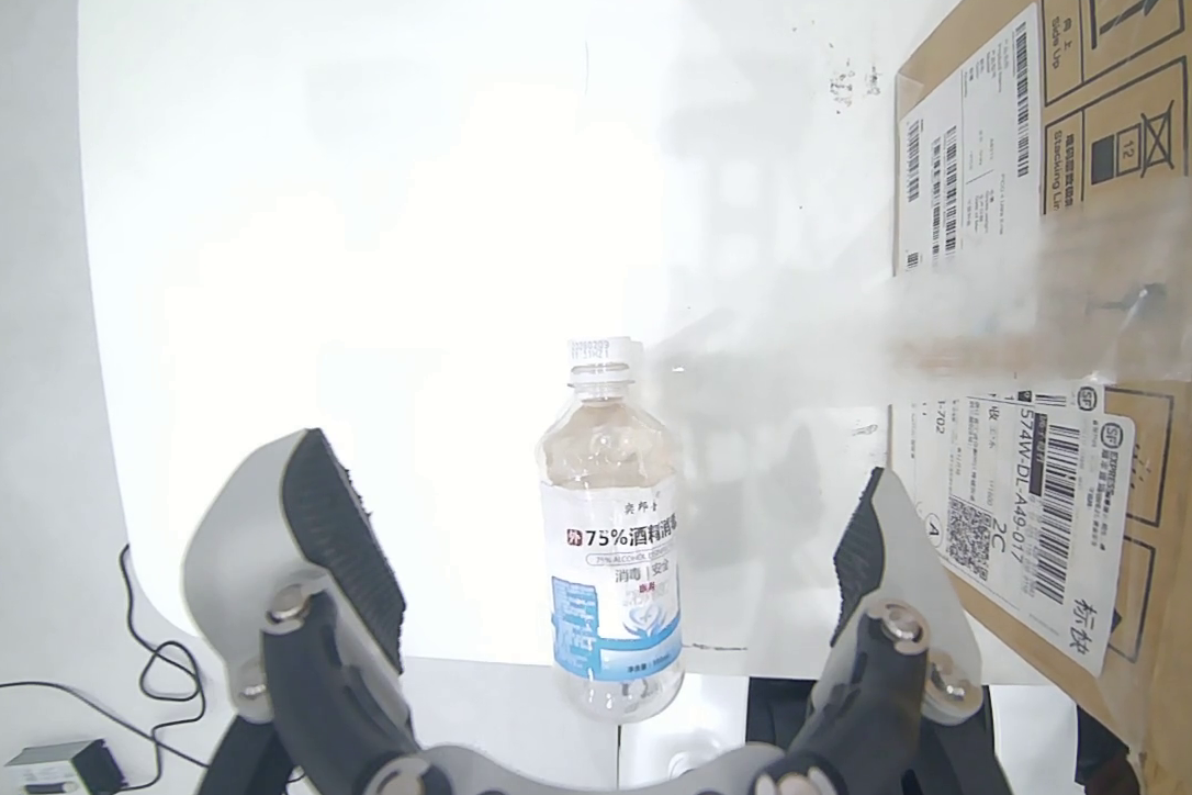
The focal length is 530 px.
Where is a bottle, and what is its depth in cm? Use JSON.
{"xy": [604, 460], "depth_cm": 22.8}
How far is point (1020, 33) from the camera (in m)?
0.147
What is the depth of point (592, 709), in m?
0.244
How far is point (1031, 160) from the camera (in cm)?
15.1
